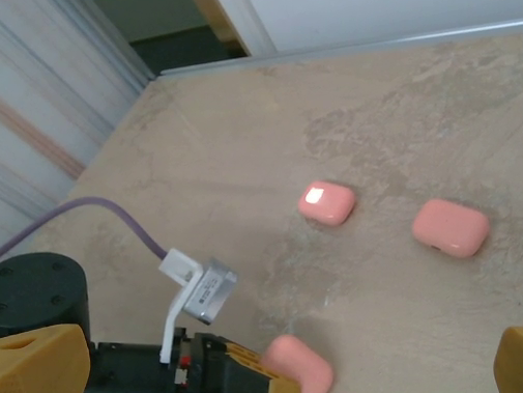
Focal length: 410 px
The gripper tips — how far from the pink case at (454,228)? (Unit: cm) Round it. 28
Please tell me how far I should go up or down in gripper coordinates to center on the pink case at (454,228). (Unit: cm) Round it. down by 10
